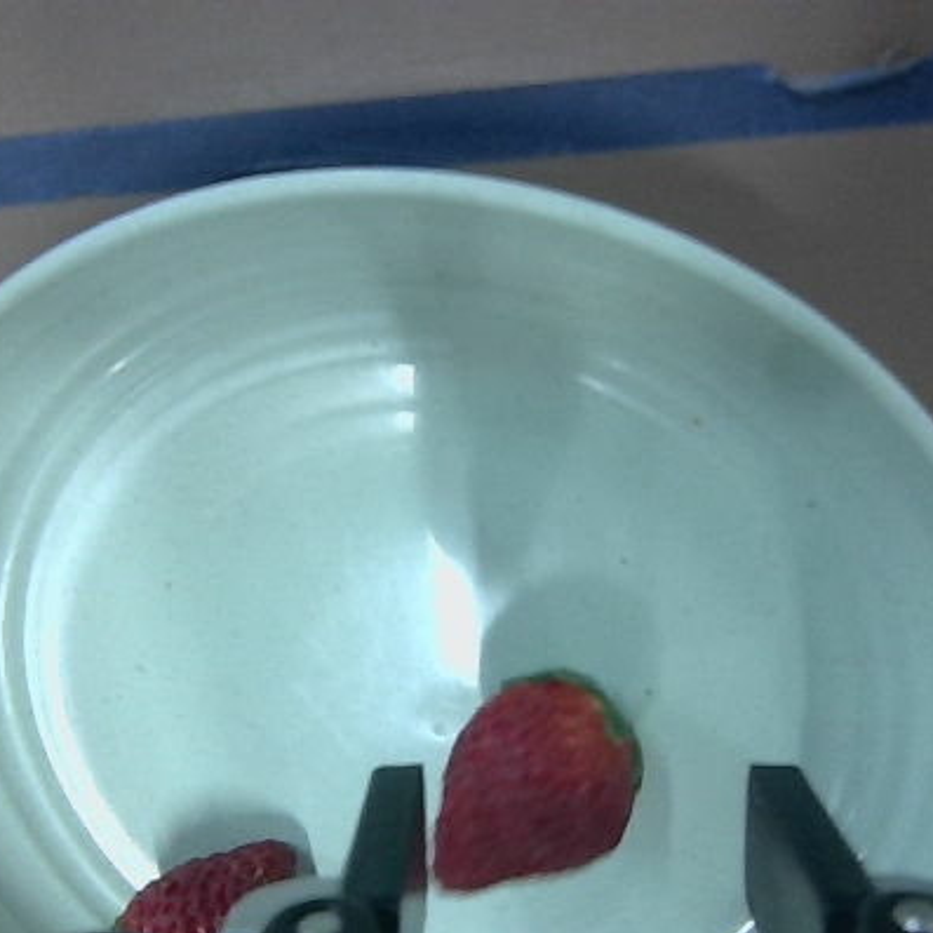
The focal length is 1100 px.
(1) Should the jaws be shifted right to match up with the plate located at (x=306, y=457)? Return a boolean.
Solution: false
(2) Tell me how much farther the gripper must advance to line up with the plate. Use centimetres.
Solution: 3.0 cm.
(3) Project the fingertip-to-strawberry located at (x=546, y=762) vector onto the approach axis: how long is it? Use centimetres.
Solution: About 1.9 cm along the axis.
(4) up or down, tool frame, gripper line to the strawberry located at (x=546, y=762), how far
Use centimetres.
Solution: Offset is 0.2 cm up.
